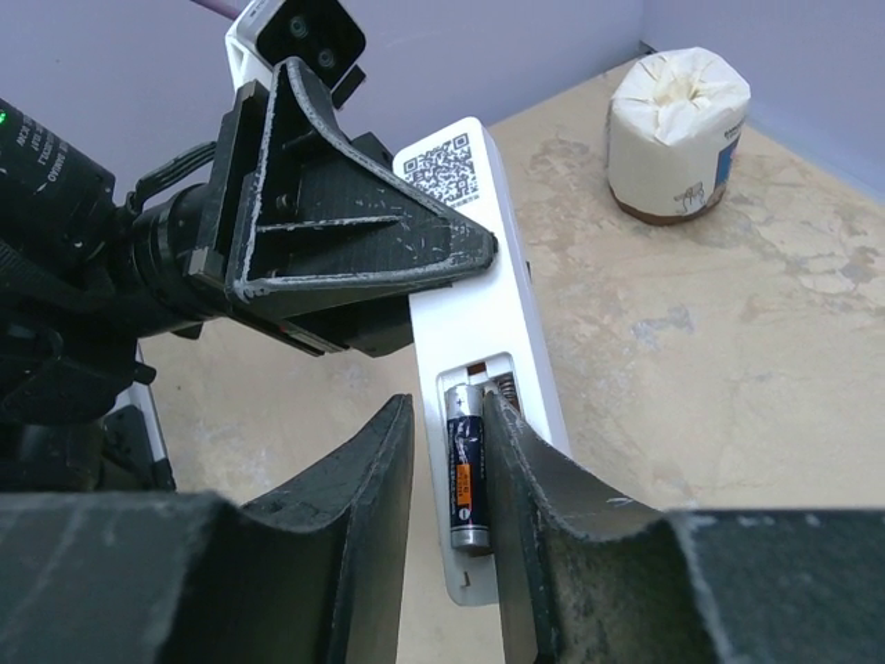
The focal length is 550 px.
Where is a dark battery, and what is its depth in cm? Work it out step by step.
Pixel: (468, 501)
Endpoints: (463, 385), (471, 553)
Apparent size = √((471 - 463)² + (553 - 385)²) = 168 px
Actual size ≈ 4.3 cm
Depth = focal length · actual size / apparent size = 550 · 4.3 / 168 = 14.1 cm
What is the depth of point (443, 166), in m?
0.18
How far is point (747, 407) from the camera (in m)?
0.43
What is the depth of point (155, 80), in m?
0.50
